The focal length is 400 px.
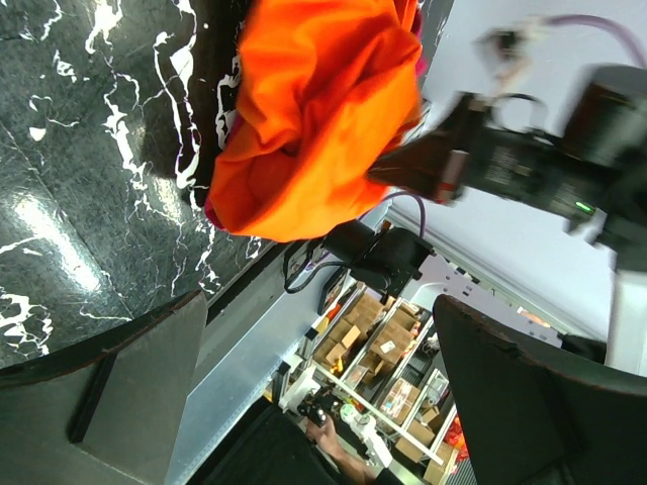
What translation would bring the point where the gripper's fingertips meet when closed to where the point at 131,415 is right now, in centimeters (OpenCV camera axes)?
(-4.3, 2.0, -5.8)

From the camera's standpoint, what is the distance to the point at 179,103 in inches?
8.71

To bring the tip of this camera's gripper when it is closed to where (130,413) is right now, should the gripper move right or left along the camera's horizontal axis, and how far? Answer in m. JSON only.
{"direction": "left", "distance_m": 0.043}

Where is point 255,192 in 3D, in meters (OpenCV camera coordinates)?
(-0.047, -0.036, 0.263)

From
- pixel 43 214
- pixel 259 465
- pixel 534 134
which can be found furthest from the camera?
pixel 259 465

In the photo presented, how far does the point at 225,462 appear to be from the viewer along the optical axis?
37.93 inches

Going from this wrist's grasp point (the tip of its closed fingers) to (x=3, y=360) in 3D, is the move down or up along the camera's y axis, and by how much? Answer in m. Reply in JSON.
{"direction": "down", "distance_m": 0.046}

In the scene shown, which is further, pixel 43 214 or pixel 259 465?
pixel 259 465

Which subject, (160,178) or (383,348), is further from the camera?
(383,348)

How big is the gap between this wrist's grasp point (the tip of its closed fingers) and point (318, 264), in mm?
463

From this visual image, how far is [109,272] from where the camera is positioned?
0.833ft

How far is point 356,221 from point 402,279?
0.11 m

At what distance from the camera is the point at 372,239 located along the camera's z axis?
1.801 feet

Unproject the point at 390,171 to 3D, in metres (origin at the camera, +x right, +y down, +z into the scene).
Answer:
(0.064, -0.073, 0.382)

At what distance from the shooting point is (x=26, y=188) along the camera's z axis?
0.576 ft

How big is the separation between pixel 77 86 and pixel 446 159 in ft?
0.94

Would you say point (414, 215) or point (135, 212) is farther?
point (414, 215)

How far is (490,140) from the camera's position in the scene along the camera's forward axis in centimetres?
33.6

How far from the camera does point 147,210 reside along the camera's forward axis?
25.0 centimetres

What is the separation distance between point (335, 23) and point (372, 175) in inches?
6.91

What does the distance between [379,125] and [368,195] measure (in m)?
0.08

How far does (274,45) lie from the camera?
21.7 cm

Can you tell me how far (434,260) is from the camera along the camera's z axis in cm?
52.1

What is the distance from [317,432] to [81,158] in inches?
41.21

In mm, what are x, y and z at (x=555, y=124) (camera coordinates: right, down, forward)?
(358, -189, 607)

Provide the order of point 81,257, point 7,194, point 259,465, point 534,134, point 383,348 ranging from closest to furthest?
point 7,194
point 81,257
point 534,134
point 259,465
point 383,348

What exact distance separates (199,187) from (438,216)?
0.68 metres
